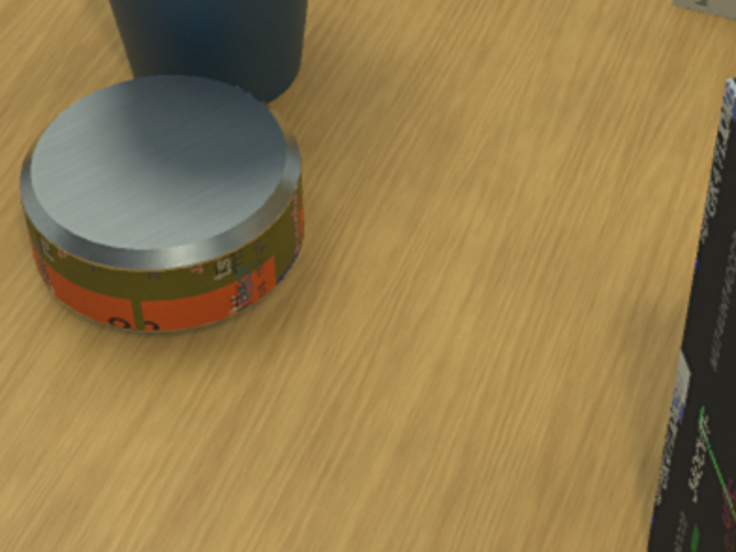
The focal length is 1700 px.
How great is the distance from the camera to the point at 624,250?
0.525 m

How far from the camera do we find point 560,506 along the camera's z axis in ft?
1.513

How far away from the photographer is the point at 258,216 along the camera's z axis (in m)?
0.489

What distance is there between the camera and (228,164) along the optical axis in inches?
19.81

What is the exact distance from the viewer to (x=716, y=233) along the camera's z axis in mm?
356

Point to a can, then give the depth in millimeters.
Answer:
[164, 203], 492 millimeters

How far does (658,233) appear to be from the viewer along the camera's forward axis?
530mm

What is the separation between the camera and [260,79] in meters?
0.563

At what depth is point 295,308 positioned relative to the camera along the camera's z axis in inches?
20.10
